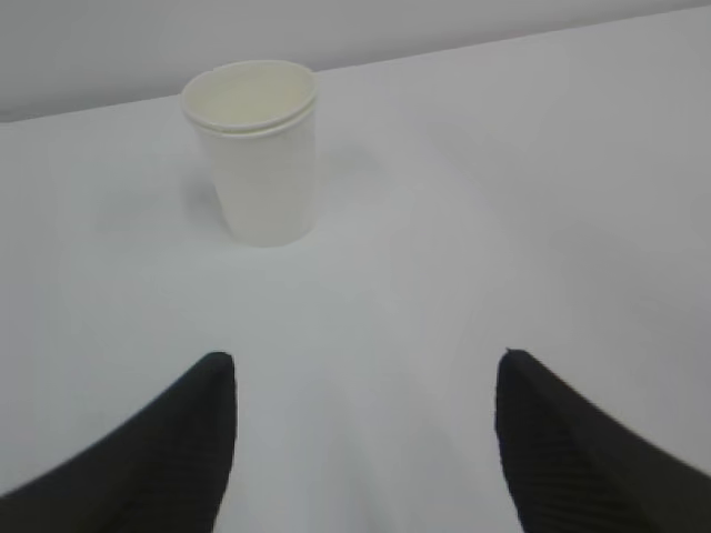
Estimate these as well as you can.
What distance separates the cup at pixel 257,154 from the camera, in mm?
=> That's 268 mm.
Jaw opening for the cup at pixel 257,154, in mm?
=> Roughly 57 mm.
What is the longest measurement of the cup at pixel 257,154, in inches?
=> close to 4.0 in
